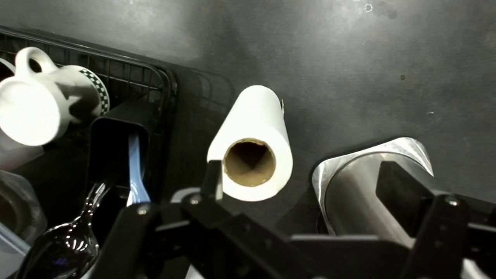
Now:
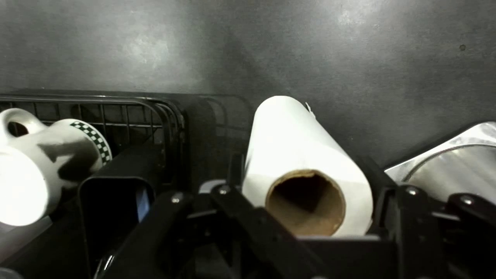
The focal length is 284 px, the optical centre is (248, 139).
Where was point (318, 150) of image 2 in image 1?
[273, 127]
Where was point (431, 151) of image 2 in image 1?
[364, 151]
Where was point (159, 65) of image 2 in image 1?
[163, 36]
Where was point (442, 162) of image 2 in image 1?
[369, 161]
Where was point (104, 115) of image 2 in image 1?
[109, 69]
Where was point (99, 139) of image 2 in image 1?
[102, 89]
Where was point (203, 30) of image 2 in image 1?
[206, 16]
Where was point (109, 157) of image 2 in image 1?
[107, 105]
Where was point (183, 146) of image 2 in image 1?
[171, 108]
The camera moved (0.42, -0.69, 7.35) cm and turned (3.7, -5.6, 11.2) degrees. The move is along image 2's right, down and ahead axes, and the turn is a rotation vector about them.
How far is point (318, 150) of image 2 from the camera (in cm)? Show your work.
Same point in image 1: (273, 127)
Lens distortion: small
Without the rotation = (273, 127) rotated by (-3.7, 5.6, -11.2) degrees = (300, 138)
Disparity in x = 300 - 318 = -18 px
Pixels from centre = 300 - 248 = 52 px
Depth = (focal length * move right - pixels from centre * move ahead) / disparity = (284 * 0.42 - 52 * 7.35) / (-18) = (119.28 - 382.2) / (-18) = -262.92 / (-18) = 14.6 cm
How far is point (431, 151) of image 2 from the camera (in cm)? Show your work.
Same point in image 1: (364, 151)
Lens distortion: small
Without the rotation = (364, 151) rotated by (-3.7, 5.6, -11.2) degrees = (400, 144)
Disparity in x = 400 - 431 = -31 px
Pixels from centre = 400 - 248 = 152 px
Depth = (focal length * move right - pixels from centre * move ahead) / disparity = (284 * 0.42 - 152 * 7.35) / (-31) = (119.28 - 1117.2) / (-31) = -997.92 / (-31) = 32.2 cm
